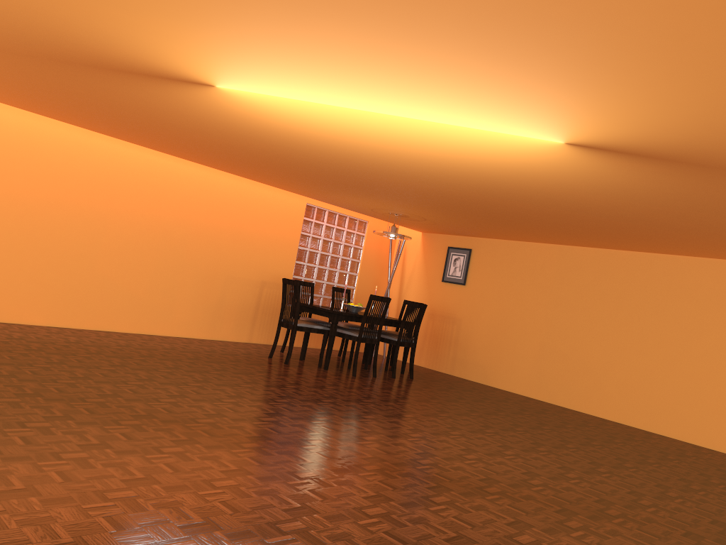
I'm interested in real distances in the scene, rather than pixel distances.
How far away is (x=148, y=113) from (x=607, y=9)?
3201mm

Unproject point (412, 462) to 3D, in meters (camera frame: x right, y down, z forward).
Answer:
(0.26, 0.99, 3.28)

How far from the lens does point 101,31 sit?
2.68 metres

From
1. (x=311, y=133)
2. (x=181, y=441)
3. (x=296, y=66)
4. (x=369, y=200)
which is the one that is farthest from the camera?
(x=369, y=200)

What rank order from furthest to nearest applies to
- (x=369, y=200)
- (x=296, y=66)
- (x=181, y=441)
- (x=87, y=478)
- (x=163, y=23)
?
(x=369, y=200), (x=181, y=441), (x=296, y=66), (x=163, y=23), (x=87, y=478)

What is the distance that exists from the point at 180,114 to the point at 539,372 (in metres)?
4.73

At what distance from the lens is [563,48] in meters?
2.01

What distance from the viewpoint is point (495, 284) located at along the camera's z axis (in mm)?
7436

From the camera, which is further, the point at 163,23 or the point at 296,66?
the point at 296,66

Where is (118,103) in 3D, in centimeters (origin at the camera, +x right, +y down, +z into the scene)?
(-155, -108, 400)

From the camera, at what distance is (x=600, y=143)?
2.95 meters

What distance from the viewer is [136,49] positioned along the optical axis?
9.31 ft

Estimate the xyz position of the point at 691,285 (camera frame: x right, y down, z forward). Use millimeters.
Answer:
(3108, 124, 5947)

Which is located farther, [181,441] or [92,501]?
[181,441]

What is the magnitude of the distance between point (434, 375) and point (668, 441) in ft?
8.52

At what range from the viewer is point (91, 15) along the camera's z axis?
251 cm

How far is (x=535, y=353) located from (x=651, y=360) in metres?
1.23

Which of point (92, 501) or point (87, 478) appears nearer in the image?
point (92, 501)

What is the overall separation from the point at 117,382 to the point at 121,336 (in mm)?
2036

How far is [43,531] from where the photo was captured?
5.85 feet

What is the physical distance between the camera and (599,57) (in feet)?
6.66

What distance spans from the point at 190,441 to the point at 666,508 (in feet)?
8.09

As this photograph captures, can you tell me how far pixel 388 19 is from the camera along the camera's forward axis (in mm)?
2037
